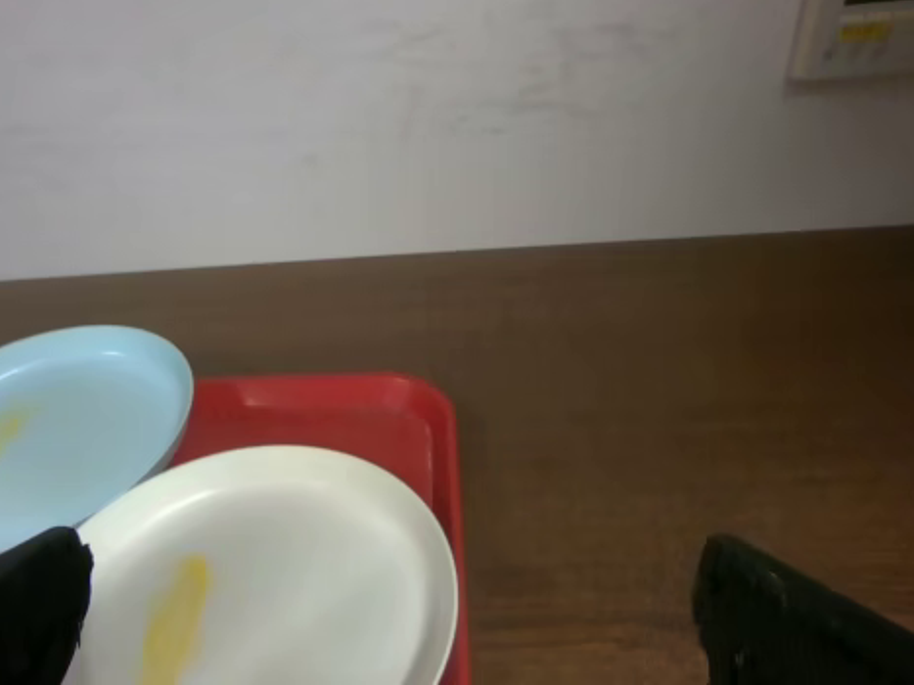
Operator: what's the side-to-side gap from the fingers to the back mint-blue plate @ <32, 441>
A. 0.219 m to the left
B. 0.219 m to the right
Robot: A
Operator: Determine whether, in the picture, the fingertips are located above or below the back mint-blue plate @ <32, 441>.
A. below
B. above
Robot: A
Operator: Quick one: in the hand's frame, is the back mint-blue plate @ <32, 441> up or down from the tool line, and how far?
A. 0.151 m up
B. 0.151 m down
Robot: B
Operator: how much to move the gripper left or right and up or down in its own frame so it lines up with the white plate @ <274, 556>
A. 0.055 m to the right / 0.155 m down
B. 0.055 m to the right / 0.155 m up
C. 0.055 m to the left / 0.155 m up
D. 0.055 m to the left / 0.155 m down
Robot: D
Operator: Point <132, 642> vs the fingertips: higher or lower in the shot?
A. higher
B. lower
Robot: B
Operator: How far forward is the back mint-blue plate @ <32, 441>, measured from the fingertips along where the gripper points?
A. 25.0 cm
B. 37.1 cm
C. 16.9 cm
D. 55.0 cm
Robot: A
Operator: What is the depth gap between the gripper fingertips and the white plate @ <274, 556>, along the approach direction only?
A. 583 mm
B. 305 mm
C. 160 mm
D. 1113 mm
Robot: C
